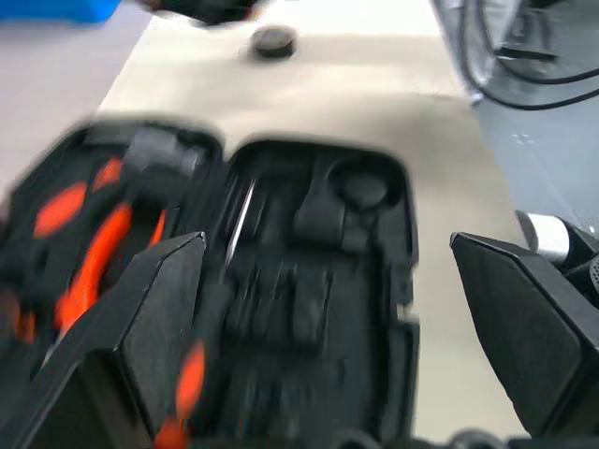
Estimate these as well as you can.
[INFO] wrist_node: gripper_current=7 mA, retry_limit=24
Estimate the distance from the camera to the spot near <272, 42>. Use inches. It's 17.0 inches away.
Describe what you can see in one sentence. Between my two dark gripper fingers, an open black case holding tools, some with orange handles, lies on a pale tabletop, with dark cables off to the upper right.
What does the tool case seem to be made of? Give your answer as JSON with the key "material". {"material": "plastic"}
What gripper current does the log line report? The log line reports a gripper current of 7 mA.
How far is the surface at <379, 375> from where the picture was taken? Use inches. Roughly 7.9 inches.
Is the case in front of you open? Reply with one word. Yes
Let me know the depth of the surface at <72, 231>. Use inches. Depth: 9.4 inches.
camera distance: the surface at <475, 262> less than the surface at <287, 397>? yes
